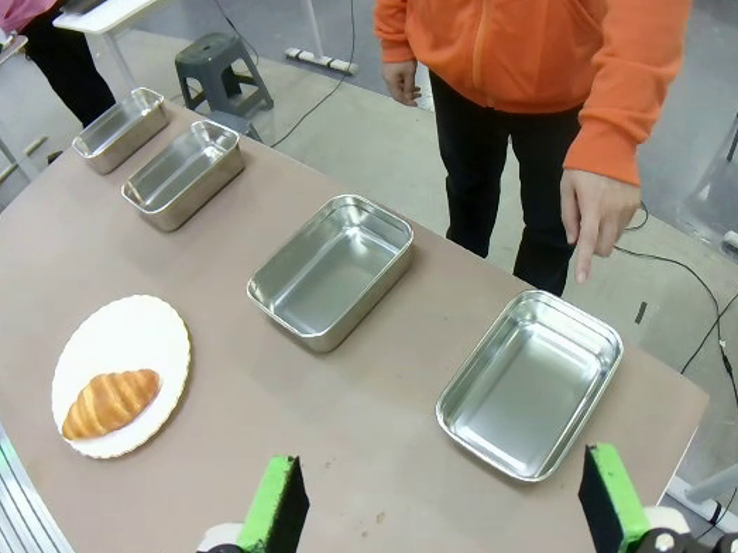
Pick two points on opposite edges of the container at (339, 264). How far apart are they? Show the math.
Actual size ≈ 18.4 cm
Edge pixels: (281, 326), (385, 211)
Size in the image = √((385 - 281)² + (326 - 211)²) = 155 px
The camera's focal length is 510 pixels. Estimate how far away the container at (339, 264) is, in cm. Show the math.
Distance from the camera = focal length · actual size / size in the image = 510 · 18.4 / 155 = 60.5 cm
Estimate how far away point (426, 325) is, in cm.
57.0
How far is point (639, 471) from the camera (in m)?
0.47
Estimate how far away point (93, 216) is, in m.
0.73
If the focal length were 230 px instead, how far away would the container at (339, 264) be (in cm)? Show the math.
Distance from the camera = focal length · actual size / size in the image = 230 · 18.4 / 155 = 27.3 cm
